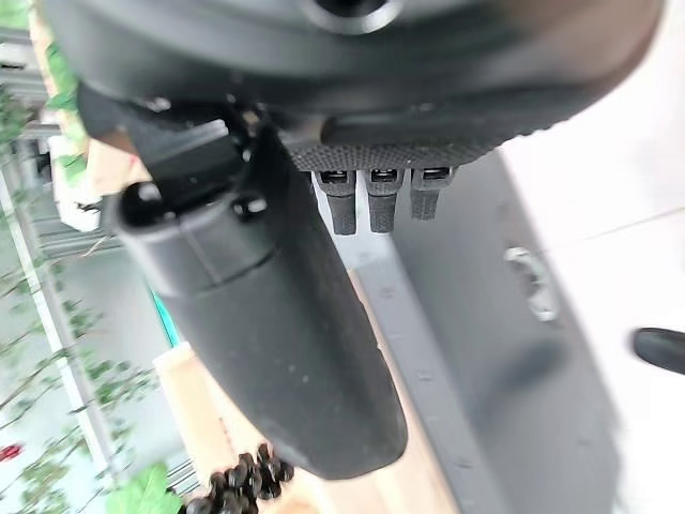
<question>Tell me how far into the scene pixel x=217, y=331 sits, measured from the camera.
1) 3.7 cm 2) 10.1 cm 3) 6.1 cm 4) 2.3 cm</question>
<answer>3</answer>
<question>Tell me how far into the scene pixel x=655, y=311 sits, measured from the camera.
1) 50.2 cm 2) 26.7 cm</question>
<answer>1</answer>
<question>Tell me how far into the scene pixel x=254, y=275 sits, measured from the camera.
1) 4.0 cm 2) 5.7 cm</question>
<answer>2</answer>
<question>Tell me how far into the scene pixel x=626, y=291 sits, measured from the camera.
1) 103.7 cm 2) 52.0 cm</question>
<answer>2</answer>
<question>Tell me how far into the scene pixel x=516, y=99 sits, measured from the camera.
1) 5.0 cm 2) 7.2 cm</question>
<answer>1</answer>
